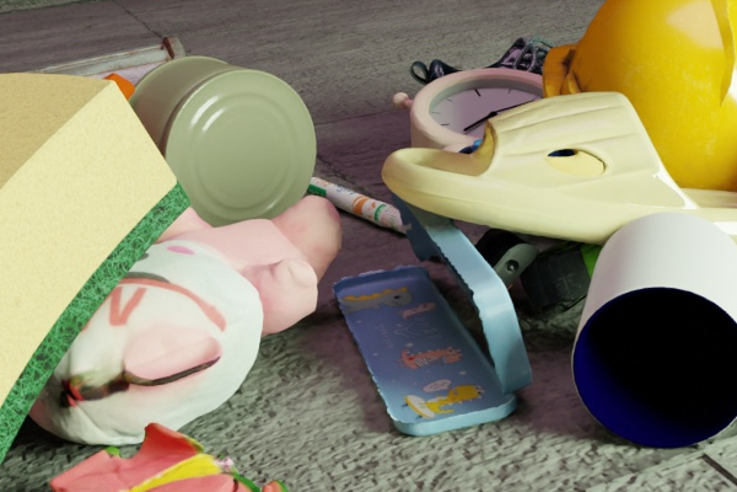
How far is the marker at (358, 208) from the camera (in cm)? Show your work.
Edge pixels: (307, 189), (409, 227)
Physical size parallel to the image plane ≈ 8.2 cm
Size in pixels = √((409 − 307)² + (227 − 189)²) = 109 px
Focal length ≈ 1130 px
Distance from the camera = focal length × physical size / size in pixels = 1130 × 8.2 / 109 = 85.0 cm
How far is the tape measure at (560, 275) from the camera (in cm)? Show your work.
Edge pixels: (519, 278), (590, 278)
Physical size parallel to the image plane ≈ 4.1 cm
Size in pixels = 590 − 519 = 71 px
Distance from the camera = focal length × physical size / size in pixels = 1130 × 4.1 / 71 = 65.3 cm
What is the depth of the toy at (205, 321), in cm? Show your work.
Edge pixels: (310, 196), (76, 442)
Physical size parallel to the image plane ≈ 17.8 cm
Size in pixels = √((310 − 76)² + (442 − 196)²) = 340 px
Distance from the camera = focal length × physical size / size in pixels = 1130 × 17.8 / 340 = 59.2 cm
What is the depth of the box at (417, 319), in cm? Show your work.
Edge pixels: (396, 197), (499, 419)
Physical size parallel to the image plane ≈ 13.3 cm
Size in pixels = √((499 − 396)² + (419 − 197)²) = 245 px
Distance from the camera = focal length × physical size / size in pixels = 1130 × 13.3 / 245 = 61.3 cm
